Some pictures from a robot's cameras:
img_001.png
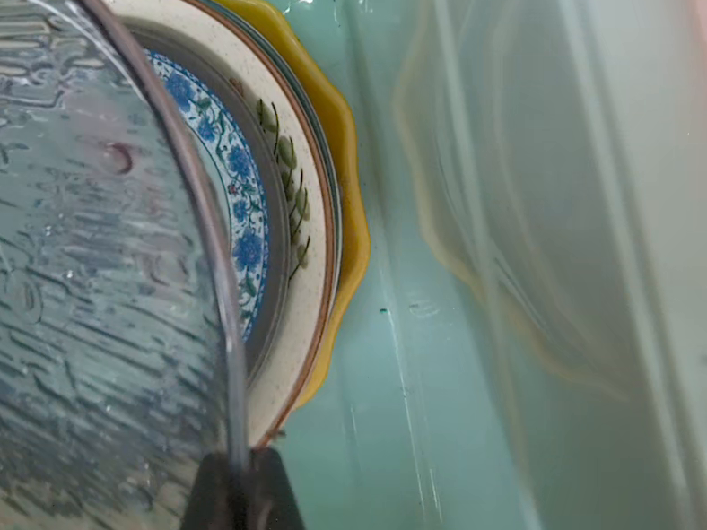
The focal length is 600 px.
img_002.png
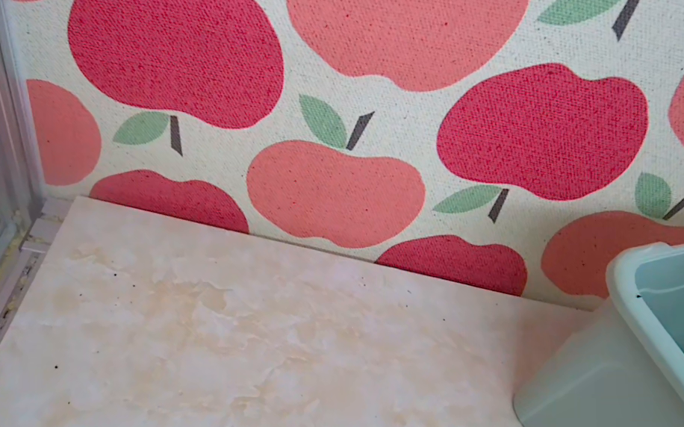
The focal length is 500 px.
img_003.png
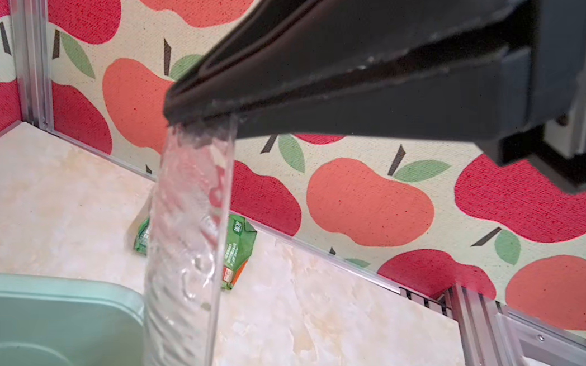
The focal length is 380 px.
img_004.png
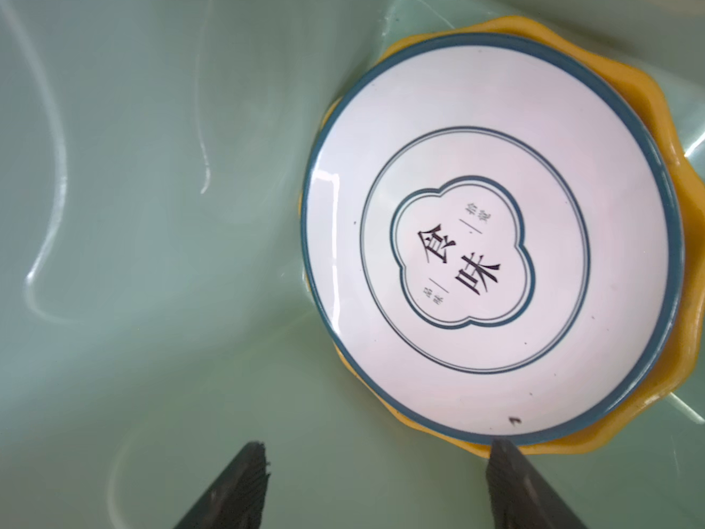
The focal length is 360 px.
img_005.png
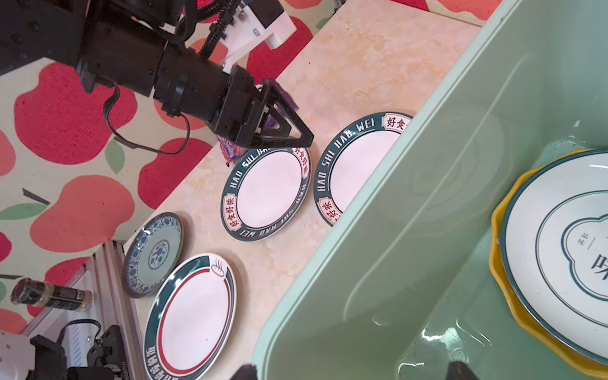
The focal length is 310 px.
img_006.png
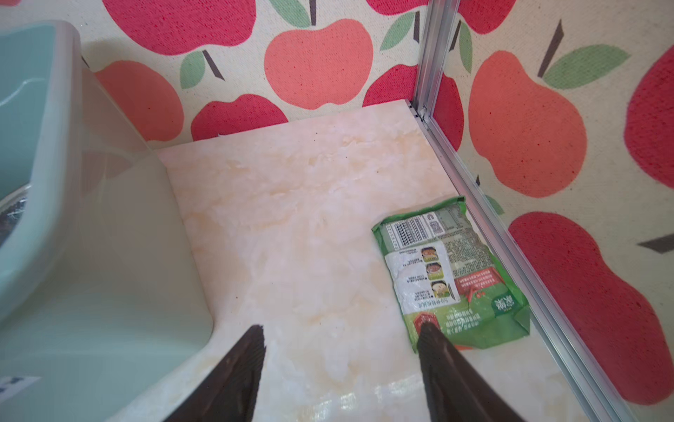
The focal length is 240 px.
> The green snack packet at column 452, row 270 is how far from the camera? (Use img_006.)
around 25.4 centimeters
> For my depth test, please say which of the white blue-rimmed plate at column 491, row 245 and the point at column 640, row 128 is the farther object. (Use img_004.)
the white blue-rimmed plate at column 491, row 245
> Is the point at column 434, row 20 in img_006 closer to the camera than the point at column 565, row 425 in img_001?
no
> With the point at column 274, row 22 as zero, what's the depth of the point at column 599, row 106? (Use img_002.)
around 6.7 centimeters
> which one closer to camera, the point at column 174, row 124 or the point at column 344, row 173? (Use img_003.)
the point at column 174, row 124
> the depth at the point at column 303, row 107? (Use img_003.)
around 8.7 centimeters
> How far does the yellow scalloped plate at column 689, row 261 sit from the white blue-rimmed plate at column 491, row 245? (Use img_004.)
around 7.1 centimeters
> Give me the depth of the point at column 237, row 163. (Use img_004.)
around 18.2 centimeters
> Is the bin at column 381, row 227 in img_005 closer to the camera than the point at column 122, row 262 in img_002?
yes
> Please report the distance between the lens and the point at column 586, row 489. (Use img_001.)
around 9.8 centimeters
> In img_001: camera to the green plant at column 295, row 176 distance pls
around 20.1 centimeters
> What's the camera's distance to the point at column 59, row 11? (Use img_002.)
around 39.0 centimeters
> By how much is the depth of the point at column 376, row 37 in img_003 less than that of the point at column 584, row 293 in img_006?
17.6 centimeters
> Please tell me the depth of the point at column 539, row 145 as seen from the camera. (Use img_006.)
around 26.6 centimeters
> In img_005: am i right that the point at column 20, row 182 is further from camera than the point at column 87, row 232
no
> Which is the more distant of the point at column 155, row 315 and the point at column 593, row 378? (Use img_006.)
the point at column 593, row 378
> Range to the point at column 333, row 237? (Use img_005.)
around 18.6 centimeters
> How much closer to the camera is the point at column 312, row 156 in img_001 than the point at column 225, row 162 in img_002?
31.1 centimeters
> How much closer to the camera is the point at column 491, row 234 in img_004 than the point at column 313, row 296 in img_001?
3.4 centimeters
